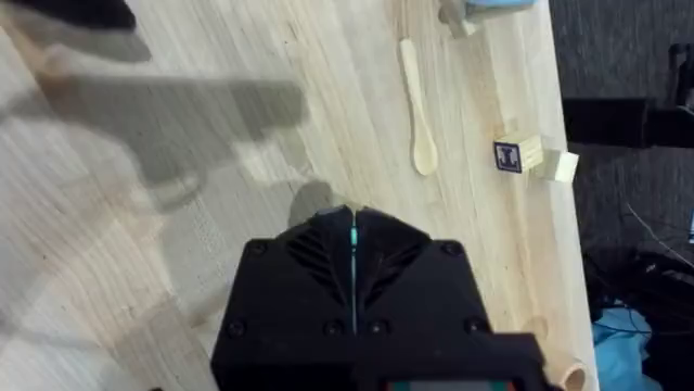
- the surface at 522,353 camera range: 109 mm
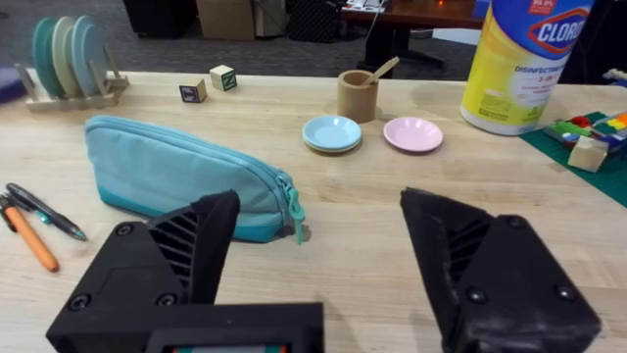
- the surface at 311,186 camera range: 421 mm
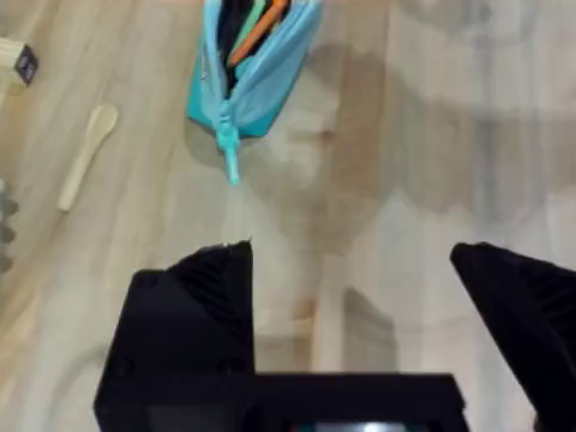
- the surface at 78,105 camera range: 407 mm
